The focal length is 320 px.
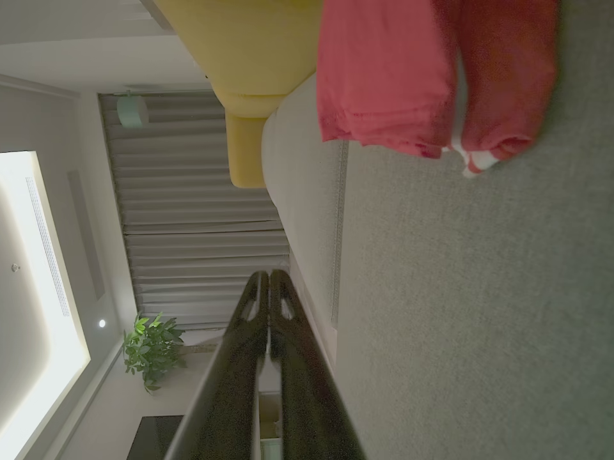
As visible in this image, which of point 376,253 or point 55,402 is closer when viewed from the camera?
point 376,253

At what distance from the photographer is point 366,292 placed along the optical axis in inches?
11.72

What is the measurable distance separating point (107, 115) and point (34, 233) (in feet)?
4.766

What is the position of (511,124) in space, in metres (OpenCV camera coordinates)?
(0.075, -0.039, 0.128)

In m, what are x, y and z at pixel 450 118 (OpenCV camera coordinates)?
(0.057, -0.045, 0.137)

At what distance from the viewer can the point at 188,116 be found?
11.022 ft

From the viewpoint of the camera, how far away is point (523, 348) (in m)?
0.137

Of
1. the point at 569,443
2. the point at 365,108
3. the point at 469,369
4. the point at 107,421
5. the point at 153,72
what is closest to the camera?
the point at 569,443

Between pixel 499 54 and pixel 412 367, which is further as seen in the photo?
pixel 412 367

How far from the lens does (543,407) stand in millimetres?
127

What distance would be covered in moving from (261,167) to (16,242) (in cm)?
222.4

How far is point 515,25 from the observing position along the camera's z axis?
0.125 m

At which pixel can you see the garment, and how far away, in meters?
[400, 77], 0.156 meters

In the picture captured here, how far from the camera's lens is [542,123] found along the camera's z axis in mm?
131

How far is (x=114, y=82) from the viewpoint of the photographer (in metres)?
2.597

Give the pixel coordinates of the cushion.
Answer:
(495,287)

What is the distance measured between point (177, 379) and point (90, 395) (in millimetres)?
889

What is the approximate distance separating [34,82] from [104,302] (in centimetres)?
245.7

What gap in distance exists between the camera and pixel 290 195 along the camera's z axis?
2.985 ft
